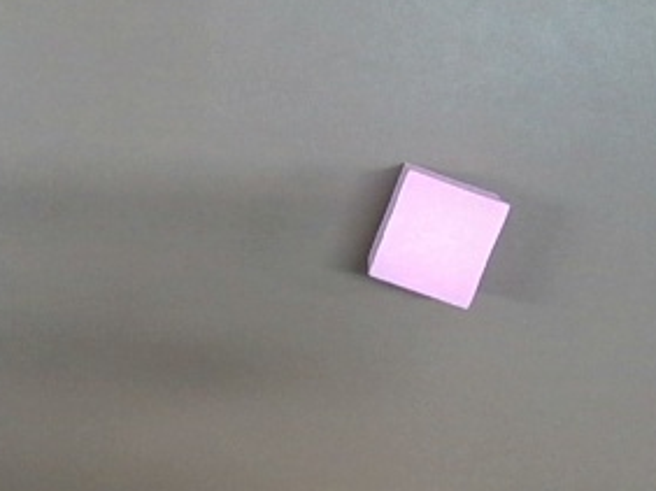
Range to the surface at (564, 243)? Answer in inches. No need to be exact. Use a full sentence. The depth of the surface at (564, 243) is 22 inches.
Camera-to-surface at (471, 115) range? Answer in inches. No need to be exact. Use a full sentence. Measured from the camera, the surface at (471, 115) is 21 inches away.
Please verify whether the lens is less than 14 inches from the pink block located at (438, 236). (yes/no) no
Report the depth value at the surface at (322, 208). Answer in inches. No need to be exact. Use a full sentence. The camera depth at the surface at (322, 208) is 22 inches.
